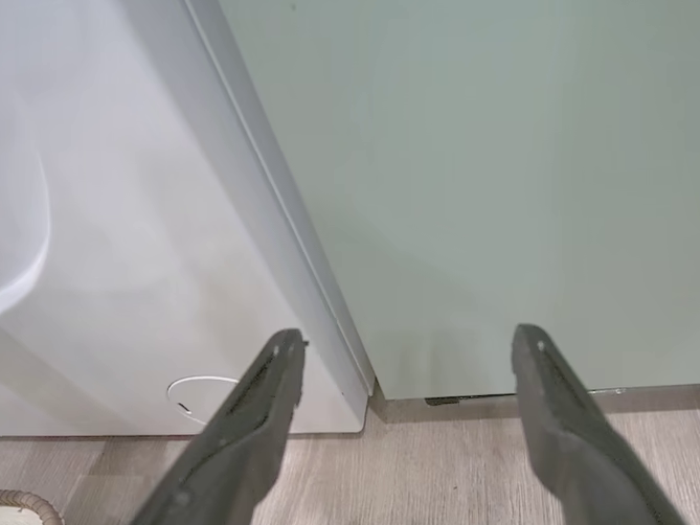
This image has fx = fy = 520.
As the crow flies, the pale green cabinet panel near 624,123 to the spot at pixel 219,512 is 24 centimetres.
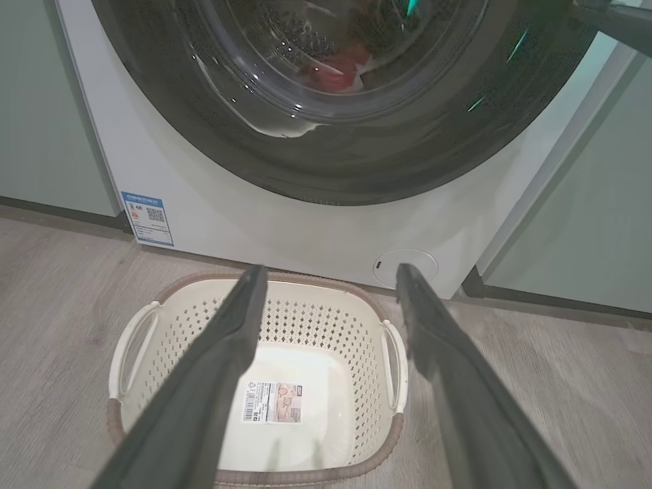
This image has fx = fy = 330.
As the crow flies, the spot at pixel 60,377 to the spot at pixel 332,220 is 46 centimetres.
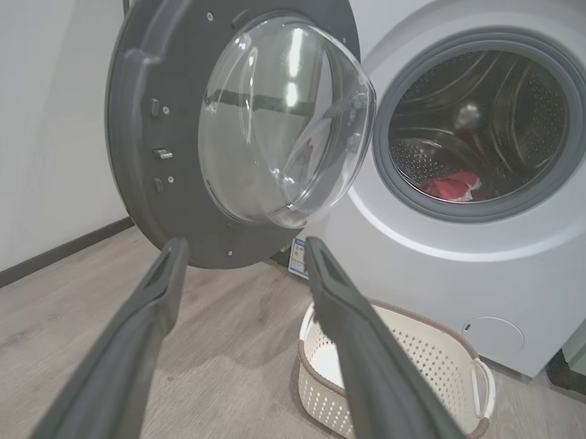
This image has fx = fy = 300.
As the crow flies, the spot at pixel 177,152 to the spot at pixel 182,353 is 52 centimetres.
